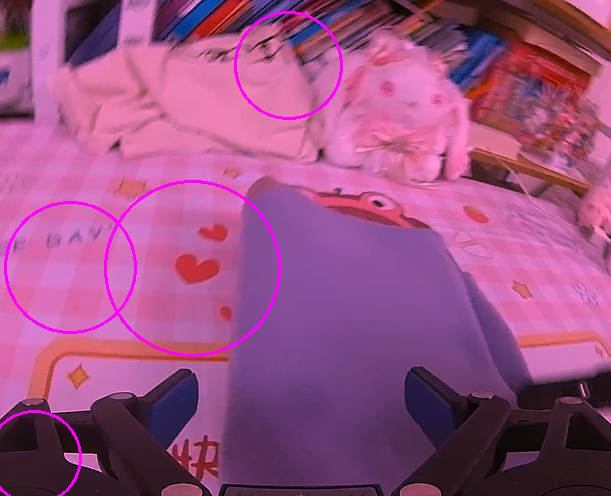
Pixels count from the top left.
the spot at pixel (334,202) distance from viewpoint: 42.5 cm
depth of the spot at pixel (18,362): 19.6 cm
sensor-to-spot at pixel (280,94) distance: 47.2 cm
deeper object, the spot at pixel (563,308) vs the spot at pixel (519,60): the spot at pixel (519,60)
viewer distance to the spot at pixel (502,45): 54.9 cm
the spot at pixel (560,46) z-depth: 54.4 cm
